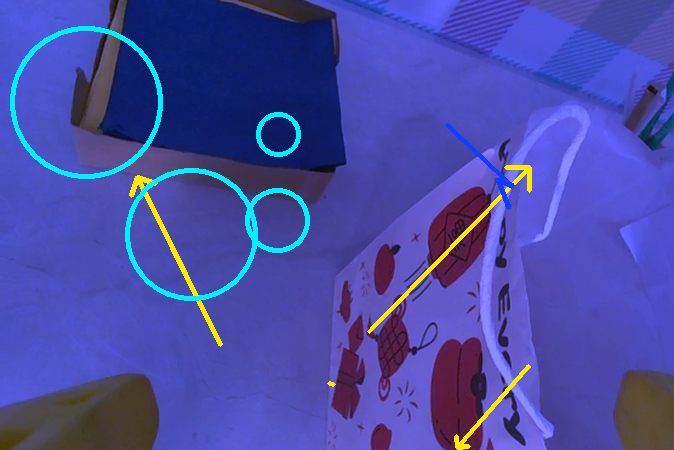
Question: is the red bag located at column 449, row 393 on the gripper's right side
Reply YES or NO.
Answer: YES.

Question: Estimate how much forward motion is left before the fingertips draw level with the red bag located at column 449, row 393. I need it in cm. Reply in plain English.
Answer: About 11.6cm, forward only.

